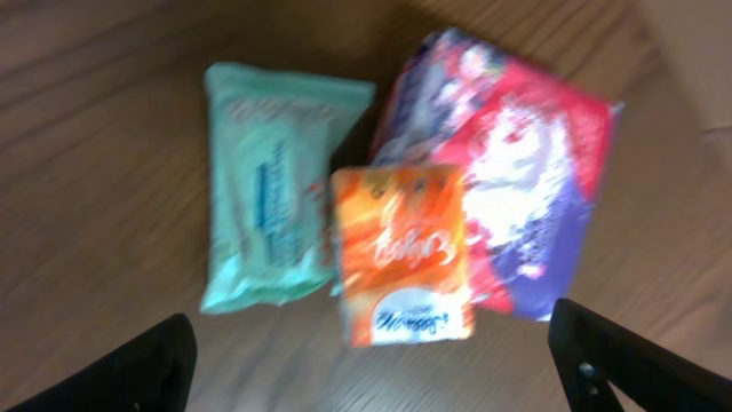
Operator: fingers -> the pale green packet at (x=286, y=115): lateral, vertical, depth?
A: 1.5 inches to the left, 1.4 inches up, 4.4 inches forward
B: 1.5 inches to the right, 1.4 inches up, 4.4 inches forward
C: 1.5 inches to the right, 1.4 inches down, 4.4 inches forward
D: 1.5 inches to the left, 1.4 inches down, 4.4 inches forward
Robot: A
